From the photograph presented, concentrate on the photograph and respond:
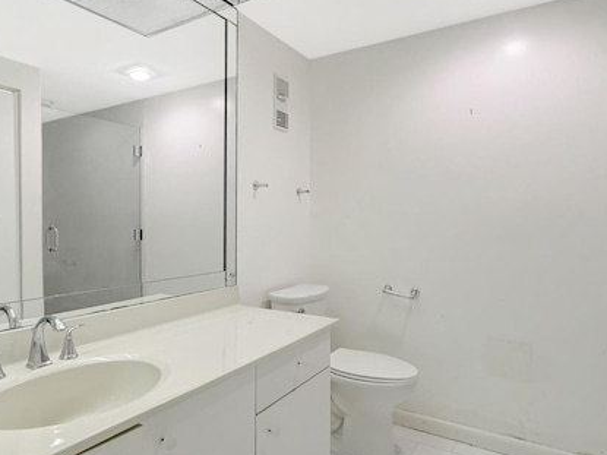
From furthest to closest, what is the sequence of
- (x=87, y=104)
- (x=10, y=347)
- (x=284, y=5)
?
(x=284, y=5) > (x=87, y=104) > (x=10, y=347)

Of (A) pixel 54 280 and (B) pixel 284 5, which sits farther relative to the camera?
(B) pixel 284 5

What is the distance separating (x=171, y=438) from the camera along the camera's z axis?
966 millimetres

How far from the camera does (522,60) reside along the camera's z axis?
84.2 inches

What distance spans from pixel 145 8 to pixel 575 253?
7.35 feet

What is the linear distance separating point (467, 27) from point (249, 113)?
1.26m

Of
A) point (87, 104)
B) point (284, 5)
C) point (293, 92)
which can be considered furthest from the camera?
point (293, 92)

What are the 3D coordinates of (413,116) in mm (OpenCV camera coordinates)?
(621, -644, 2398)

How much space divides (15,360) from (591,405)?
2.41 m

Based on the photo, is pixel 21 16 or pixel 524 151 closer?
pixel 21 16

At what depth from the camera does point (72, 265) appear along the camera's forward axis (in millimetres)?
1304

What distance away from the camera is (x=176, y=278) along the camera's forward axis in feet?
5.72

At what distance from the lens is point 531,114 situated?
2.12m

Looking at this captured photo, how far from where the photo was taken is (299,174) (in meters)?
2.61

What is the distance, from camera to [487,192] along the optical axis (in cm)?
224

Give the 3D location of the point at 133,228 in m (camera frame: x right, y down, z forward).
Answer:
(-0.68, 0.01, 1.57)

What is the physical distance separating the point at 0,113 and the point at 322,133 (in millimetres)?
1875

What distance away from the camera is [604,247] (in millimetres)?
2014

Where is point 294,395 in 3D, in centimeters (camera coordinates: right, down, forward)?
(-4, 60, 146)

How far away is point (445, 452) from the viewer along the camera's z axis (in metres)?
2.19

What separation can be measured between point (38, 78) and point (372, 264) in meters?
1.94

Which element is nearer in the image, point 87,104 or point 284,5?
point 87,104

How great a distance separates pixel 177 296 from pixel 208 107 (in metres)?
0.90
